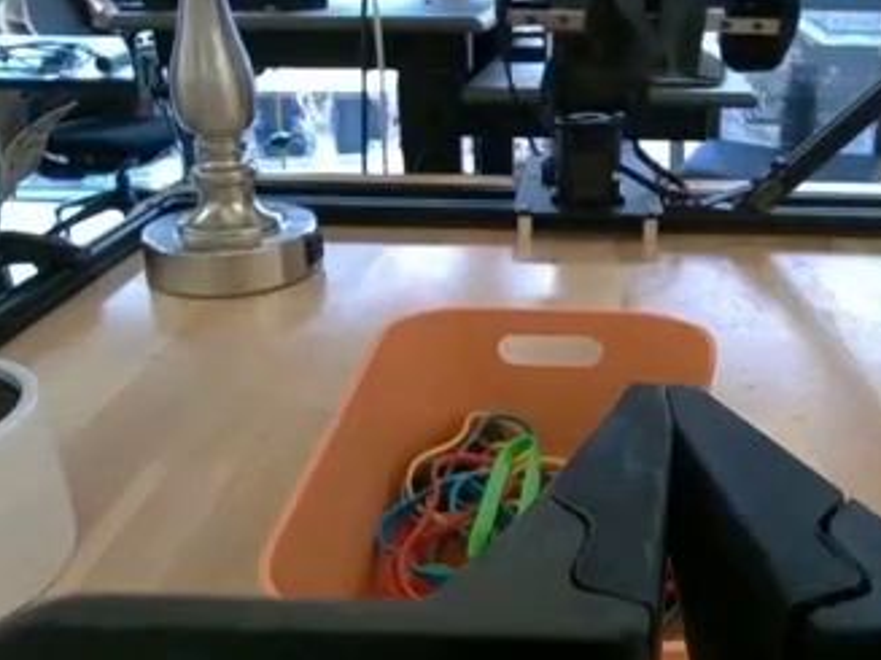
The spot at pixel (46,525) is 23 millimeters above the table.
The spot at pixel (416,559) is 26 millimeters above the table.
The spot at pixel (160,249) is 30 millimeters above the table.
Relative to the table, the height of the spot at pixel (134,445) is 0 millimeters.
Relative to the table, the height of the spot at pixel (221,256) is 28 millimeters.
